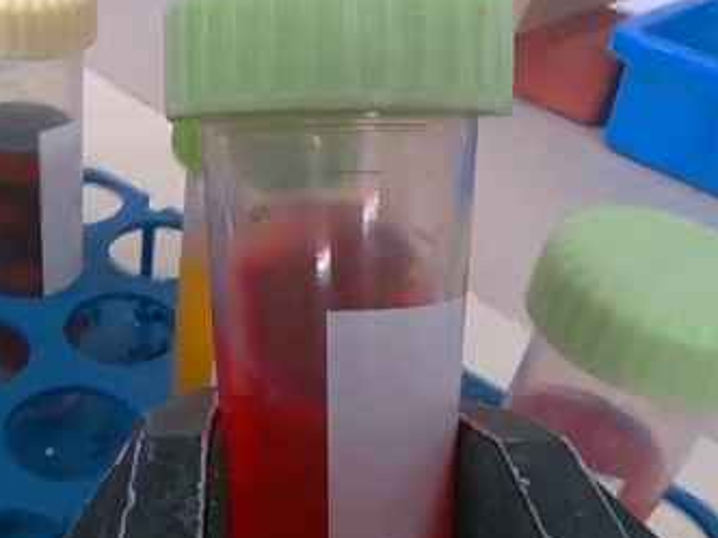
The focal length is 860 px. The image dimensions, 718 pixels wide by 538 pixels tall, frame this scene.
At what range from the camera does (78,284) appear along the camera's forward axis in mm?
208

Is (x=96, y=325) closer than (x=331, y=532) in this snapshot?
No

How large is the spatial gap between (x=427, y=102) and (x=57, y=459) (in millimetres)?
129

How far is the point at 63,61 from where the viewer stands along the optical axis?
0.17m

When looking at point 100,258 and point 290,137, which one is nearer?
point 290,137

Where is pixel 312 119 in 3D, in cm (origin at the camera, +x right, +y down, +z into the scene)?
(-0.4, -1.3, 7.6)

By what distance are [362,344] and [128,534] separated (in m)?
0.03

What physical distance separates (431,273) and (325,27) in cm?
2.4

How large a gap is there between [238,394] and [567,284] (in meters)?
0.07

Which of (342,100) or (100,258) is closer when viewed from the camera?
(342,100)

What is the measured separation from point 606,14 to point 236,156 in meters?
0.52

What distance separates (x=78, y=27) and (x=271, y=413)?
0.12m

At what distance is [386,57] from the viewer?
7.4 cm

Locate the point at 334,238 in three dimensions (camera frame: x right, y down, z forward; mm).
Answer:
(-2, -3, 78)

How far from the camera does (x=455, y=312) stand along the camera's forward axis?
8.5 centimetres

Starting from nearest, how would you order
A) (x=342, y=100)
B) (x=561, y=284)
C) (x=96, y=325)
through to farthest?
(x=342, y=100)
(x=561, y=284)
(x=96, y=325)

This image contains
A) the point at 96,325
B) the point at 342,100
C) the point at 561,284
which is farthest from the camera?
the point at 96,325

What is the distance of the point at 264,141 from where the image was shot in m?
0.08

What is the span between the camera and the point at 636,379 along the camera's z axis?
13.5cm

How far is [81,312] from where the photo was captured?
0.668 ft

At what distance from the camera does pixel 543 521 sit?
0.228 feet

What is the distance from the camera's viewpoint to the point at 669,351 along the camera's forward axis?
0.431 feet

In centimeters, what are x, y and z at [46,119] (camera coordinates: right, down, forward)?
(-6.8, -3.3, 18.1)
